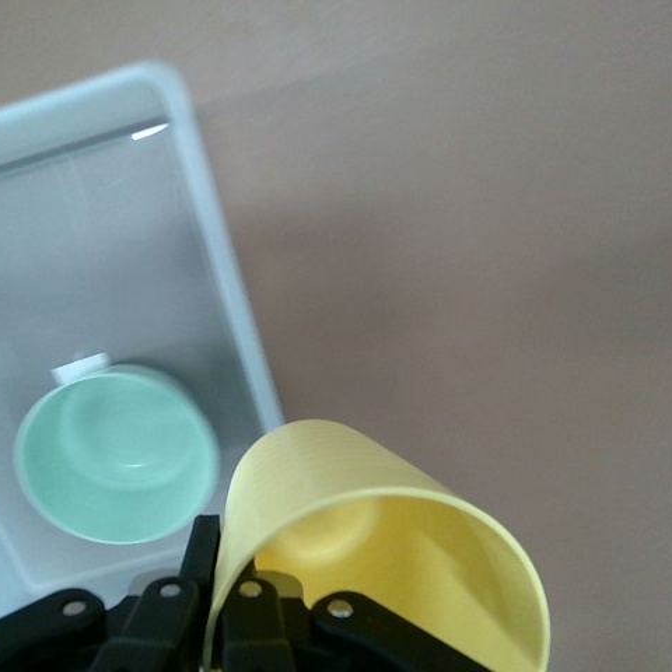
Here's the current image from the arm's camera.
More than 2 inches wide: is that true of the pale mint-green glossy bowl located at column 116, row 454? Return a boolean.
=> true
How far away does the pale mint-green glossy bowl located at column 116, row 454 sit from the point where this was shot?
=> 15.4 inches
